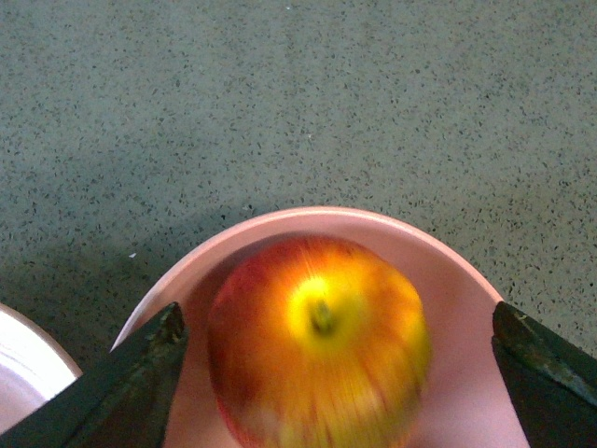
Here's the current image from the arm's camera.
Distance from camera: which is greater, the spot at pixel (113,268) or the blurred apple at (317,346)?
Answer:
The spot at pixel (113,268).
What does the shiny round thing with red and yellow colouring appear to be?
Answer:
It appears to be a piece of fruit, such as an apple.
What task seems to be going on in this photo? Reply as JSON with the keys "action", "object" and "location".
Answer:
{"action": "picking up or placing", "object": "round red and yellow fruit", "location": "pink bowl"}
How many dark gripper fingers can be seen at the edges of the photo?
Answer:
Two fingers
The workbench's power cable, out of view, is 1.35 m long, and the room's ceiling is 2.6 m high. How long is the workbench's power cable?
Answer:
1.35 m
